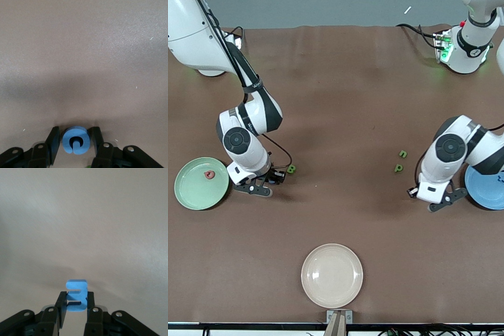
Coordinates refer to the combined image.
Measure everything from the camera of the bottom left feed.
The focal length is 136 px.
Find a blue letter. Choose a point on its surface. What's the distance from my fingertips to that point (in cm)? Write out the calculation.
Where the fingertips would meet: at (76, 304), depth ~ 16.4 cm
Blue letter: at (76, 295), depth ~ 15.1 cm
Forward = object depth - fingertip depth = 15.1 - 16.4 = -1.3 cm
Right of the fingertips ~ 0.1 cm
Down from the fingertips ~ -1.6 cm
Distance = sqrt(forward**2 + right**2 + down**2) = sqrt((-1.3)**2 + 0.1**2 + (-1.6)**2) = 2.1 cm
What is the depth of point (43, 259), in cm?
20.5
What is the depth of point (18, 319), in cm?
10.3
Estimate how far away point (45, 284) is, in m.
0.209
